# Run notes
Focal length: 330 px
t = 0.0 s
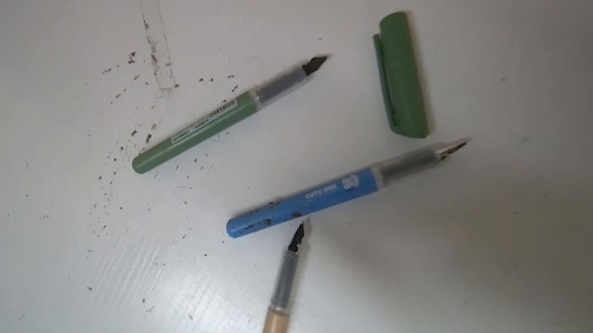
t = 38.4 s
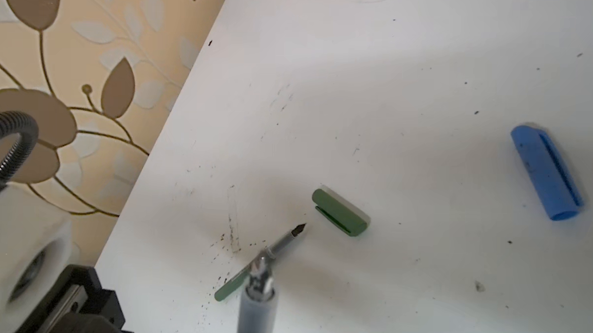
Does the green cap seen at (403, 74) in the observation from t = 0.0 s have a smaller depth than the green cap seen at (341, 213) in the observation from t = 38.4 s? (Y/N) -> Y
